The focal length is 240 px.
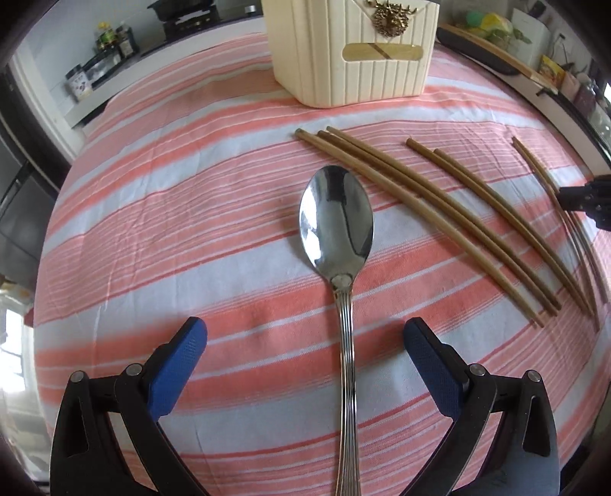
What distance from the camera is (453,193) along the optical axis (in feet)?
0.460

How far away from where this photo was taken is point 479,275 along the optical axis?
0.375 feet

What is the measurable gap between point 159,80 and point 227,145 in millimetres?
377

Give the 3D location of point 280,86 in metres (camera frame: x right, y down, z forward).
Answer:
(-0.027, -0.192, 0.221)

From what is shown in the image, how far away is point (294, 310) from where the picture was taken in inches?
4.59

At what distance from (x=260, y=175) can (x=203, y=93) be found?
195 mm

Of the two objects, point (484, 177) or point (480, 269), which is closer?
point (480, 269)

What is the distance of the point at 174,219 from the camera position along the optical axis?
14.6 cm

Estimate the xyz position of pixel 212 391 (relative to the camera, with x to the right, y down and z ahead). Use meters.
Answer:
(-0.047, 0.071, 0.100)

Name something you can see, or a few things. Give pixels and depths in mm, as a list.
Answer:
- spoon [336,214]: 124 mm
- cream holder [344,73]: 162 mm
- striped cloth [171,214]: 149 mm

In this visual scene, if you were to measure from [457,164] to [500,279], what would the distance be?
9.5 cm

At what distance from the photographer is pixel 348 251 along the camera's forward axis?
0.121 m

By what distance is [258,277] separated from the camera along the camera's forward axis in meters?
0.125

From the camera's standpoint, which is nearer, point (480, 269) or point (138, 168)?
point (480, 269)

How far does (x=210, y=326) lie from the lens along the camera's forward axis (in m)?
0.115

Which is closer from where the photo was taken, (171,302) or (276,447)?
(276,447)

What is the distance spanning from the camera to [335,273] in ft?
0.394

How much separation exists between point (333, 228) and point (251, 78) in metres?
0.256
